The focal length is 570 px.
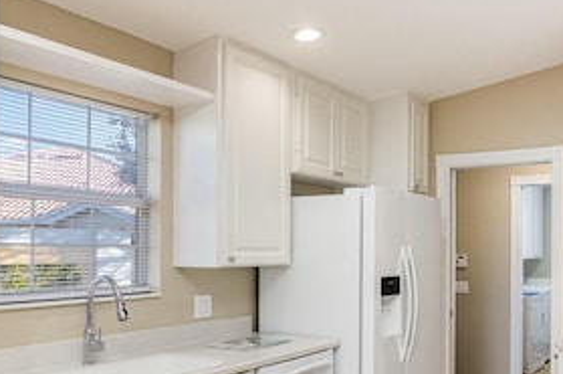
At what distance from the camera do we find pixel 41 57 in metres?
2.39

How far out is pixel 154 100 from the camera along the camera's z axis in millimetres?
2976

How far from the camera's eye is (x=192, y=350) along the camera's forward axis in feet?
9.50

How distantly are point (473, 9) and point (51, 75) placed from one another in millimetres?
1922

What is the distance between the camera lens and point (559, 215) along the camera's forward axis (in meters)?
3.59

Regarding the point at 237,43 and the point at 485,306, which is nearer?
the point at 237,43

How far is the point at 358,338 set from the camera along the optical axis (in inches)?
120

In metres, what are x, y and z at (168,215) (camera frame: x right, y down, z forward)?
(-0.55, 0.16, 3.02)

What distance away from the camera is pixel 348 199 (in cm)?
315

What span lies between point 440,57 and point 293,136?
39.2 inches

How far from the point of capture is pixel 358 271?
3076mm

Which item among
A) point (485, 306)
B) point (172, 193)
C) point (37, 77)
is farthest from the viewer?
point (485, 306)

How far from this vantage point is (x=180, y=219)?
3.00 metres

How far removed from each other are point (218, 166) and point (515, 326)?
3.53 metres

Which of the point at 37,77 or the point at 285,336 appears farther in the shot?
the point at 285,336

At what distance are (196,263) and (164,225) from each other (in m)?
0.27

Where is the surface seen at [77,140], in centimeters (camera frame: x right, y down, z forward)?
(-88, -18, 277)

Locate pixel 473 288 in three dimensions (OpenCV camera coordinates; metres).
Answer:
(1.88, 0.98, 5.22)

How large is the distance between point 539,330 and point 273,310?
413 centimetres

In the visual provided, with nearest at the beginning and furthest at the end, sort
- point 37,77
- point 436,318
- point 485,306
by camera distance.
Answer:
1. point 37,77
2. point 436,318
3. point 485,306

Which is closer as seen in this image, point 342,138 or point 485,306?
point 342,138

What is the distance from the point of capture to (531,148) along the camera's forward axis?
3757mm

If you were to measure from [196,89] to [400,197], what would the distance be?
1.28 m
